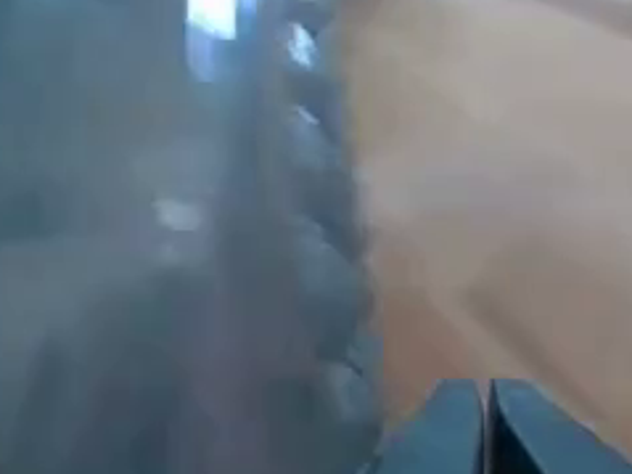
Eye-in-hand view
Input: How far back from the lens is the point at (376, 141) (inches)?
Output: roughly 11.8 inches
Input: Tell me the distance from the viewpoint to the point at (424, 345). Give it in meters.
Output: roughly 0.224 meters
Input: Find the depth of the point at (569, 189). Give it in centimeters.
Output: roughly 22.7 centimeters
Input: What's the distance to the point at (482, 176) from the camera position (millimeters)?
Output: roughly 254 millimeters
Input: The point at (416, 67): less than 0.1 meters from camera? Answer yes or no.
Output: no
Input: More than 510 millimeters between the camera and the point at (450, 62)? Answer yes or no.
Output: no
